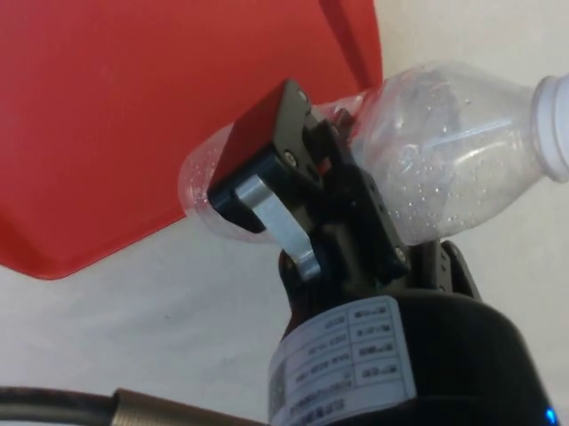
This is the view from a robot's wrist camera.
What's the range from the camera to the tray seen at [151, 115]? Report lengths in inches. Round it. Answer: about 17 inches
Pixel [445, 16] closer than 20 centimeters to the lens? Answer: no
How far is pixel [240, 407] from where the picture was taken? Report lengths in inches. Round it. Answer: about 25 inches
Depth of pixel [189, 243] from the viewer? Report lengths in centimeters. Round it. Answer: about 50 centimeters
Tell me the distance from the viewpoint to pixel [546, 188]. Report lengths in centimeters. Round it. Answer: about 48 centimeters
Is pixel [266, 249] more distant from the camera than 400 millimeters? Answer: yes
